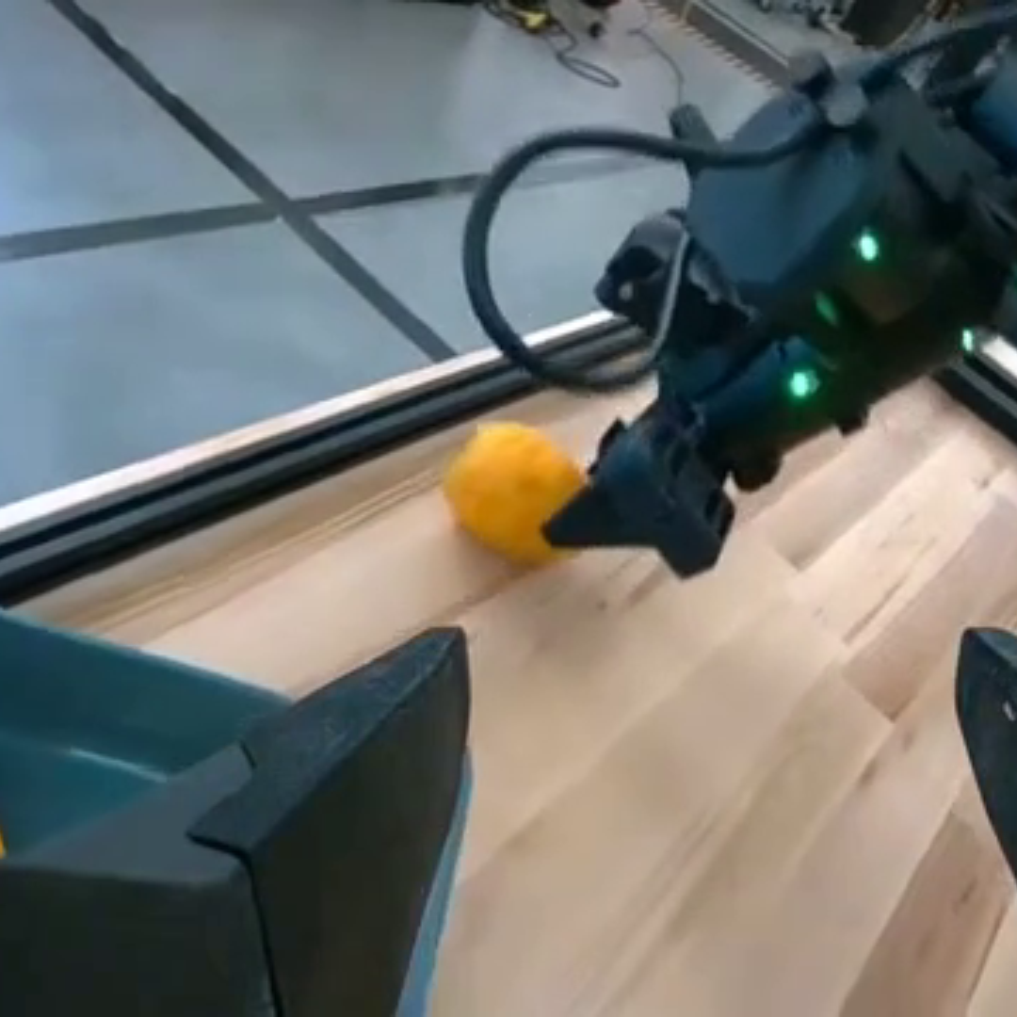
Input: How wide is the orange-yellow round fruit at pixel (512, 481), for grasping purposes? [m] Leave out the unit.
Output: 0.051
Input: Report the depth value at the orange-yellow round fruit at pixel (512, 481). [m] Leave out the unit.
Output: 0.415
